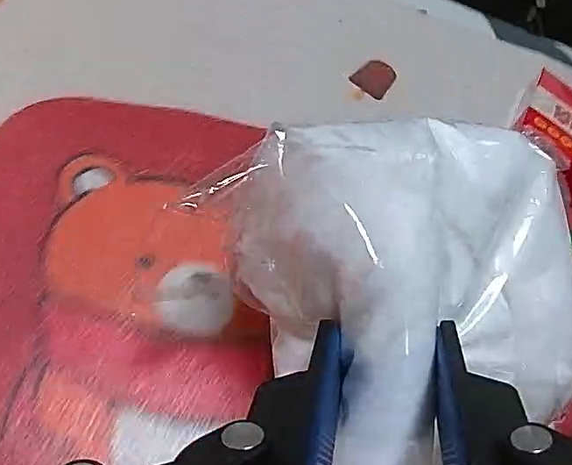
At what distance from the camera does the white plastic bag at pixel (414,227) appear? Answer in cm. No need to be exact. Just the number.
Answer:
12
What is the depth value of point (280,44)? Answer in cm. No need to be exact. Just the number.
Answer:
27
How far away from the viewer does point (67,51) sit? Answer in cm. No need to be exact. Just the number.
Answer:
22
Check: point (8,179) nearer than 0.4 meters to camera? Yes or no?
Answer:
Yes.
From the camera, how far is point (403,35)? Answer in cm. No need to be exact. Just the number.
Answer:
32
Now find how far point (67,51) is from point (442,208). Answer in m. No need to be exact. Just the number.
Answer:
0.19
